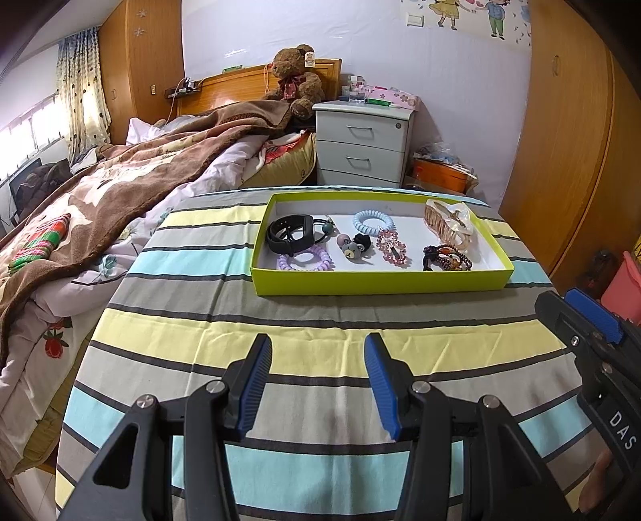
how much further back is the white nightstand seen at column 361, row 144 compared to the brown blanket seen at column 120, row 189 14.5 inches
how much further back is the pink rhinestone clip seen at column 391, row 247 compared to the striped table seen at column 200, row 320 2.4 inches
how much further back is the spot at column 217, row 82 compared to the spot at column 295, row 68 16.7 inches
